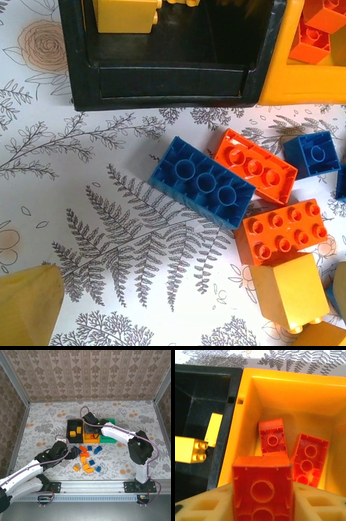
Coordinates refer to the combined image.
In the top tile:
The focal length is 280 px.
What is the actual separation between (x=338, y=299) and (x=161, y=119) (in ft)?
0.509

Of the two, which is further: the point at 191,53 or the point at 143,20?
the point at 191,53

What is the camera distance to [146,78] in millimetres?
165

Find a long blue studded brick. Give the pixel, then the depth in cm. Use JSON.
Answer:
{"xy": [204, 182], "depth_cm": 18.4}

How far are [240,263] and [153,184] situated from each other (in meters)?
0.083

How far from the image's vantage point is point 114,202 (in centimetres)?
18.5

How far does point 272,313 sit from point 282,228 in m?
0.056

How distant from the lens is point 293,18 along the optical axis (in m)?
0.159

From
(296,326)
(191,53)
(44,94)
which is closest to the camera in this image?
(296,326)

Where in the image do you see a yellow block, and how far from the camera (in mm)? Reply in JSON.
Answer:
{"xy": [291, 292], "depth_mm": 167}

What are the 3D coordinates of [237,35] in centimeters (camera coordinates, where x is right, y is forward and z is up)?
(4.5, 19.1, 9.5)

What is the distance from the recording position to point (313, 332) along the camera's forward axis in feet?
0.620

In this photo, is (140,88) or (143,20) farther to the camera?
(143,20)

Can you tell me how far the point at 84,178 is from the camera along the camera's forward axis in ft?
0.604

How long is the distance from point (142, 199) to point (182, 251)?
1.74 inches

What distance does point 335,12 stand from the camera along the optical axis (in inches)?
8.02

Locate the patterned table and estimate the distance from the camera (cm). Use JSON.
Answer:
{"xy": [46, 195], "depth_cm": 17.7}

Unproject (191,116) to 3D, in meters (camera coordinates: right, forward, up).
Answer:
(0.014, 0.211, 0.043)

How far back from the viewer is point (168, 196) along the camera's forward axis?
0.635 ft

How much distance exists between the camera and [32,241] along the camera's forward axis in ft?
0.556
